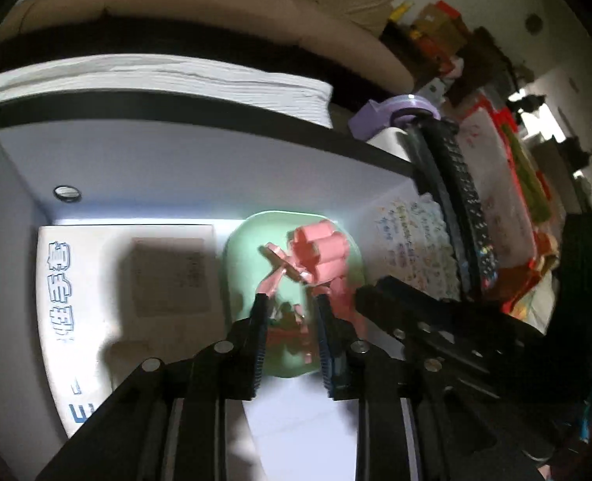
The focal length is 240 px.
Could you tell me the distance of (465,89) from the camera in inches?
52.74

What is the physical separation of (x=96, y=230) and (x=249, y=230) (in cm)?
11.0

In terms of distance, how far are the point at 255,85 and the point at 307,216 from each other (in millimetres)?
176

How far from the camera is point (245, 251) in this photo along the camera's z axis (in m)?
0.173

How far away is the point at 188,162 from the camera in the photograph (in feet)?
0.358

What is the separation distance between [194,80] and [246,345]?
271mm

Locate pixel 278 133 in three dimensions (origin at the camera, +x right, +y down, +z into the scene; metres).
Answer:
(-0.008, -0.051, 0.108)

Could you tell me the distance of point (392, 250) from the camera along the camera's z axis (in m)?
0.202

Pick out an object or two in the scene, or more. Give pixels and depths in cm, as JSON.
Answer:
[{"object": "mint-green tray", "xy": [237, 261], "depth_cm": 16.7}, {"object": "dark-rimmed box", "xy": [175, 108], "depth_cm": 7.9}, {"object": "green carabiner", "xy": [287, 318], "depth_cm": 17.4}]

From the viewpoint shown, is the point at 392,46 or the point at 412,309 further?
the point at 392,46

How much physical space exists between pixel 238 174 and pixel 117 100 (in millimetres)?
79

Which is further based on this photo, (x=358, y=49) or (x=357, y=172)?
(x=358, y=49)

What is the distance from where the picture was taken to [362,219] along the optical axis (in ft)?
0.748

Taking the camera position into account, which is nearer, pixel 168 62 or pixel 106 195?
pixel 106 195

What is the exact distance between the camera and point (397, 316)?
0.370ft

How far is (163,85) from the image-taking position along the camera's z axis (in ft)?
0.626

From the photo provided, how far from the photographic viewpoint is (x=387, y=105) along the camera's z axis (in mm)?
287

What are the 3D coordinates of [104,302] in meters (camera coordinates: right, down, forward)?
(-0.113, 0.037, 0.107)
